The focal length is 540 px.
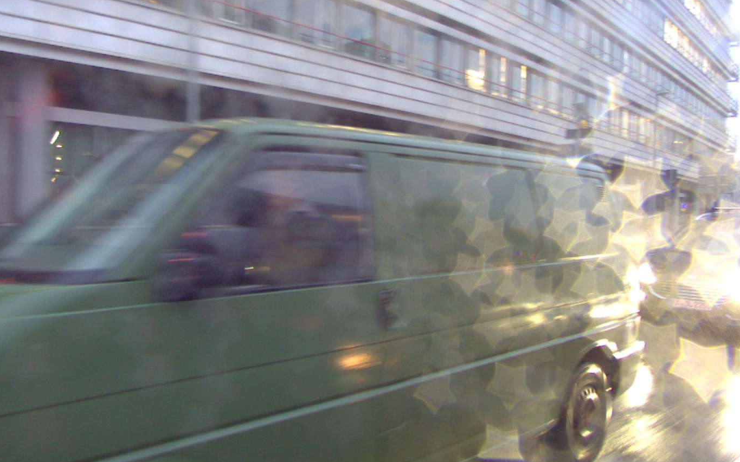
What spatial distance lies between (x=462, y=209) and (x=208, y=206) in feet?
4.44

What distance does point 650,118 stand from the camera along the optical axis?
110ft

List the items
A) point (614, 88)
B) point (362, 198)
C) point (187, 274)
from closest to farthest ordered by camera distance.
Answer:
point (362, 198) < point (187, 274) < point (614, 88)

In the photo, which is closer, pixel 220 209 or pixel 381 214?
pixel 220 209

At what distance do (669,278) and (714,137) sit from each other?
148 ft

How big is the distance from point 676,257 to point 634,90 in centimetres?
2625

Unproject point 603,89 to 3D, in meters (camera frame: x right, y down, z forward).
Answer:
(11.24, -6.67, 27.48)

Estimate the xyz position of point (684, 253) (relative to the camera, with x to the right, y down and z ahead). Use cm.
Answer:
(431, 30, 797)

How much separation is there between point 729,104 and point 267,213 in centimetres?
5824

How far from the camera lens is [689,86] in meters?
39.0

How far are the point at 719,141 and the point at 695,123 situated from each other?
9.52 meters

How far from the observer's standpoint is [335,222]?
2391 millimetres

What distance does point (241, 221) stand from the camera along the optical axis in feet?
5.66

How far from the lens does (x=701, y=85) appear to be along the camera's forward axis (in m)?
42.4

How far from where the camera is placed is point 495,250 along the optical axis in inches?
111

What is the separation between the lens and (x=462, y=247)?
261 cm

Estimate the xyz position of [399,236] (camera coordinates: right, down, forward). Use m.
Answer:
(0.12, 0.02, 2.25)

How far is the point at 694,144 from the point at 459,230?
45437 millimetres

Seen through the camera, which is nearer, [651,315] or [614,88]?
[651,315]

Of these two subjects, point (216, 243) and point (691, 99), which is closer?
point (216, 243)

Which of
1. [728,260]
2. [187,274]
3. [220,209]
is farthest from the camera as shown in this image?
[728,260]

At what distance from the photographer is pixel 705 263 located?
25.7 feet

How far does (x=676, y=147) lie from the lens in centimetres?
3824
